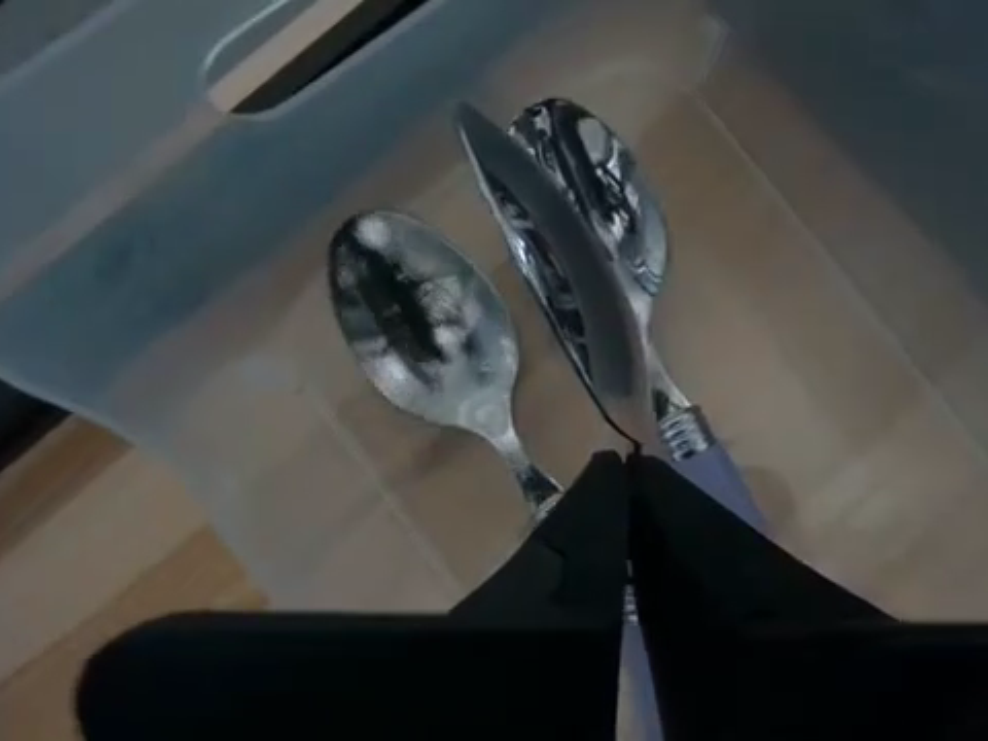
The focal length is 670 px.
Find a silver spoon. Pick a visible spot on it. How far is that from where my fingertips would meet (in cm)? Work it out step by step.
Where the fingertips would meet: at (638, 492), depth: about 11.0 cm
Silver spoon: at (418, 307), depth: about 13.8 cm
Ahead = object depth - fingertip depth = 13.8 - 11.0 = 2.8 cm
Right of the fingertips: about -4.3 cm
Down from the fingertips: about -3.3 cm
Total distance = sqrt(ahead^2 + right^2 + down^2) = sqrt(2.8^2 + (-4.3)^2 + (-3.3)^2) = 6.1 cm
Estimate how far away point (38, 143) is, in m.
0.089
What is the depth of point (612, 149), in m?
0.141
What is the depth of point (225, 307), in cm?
15.2
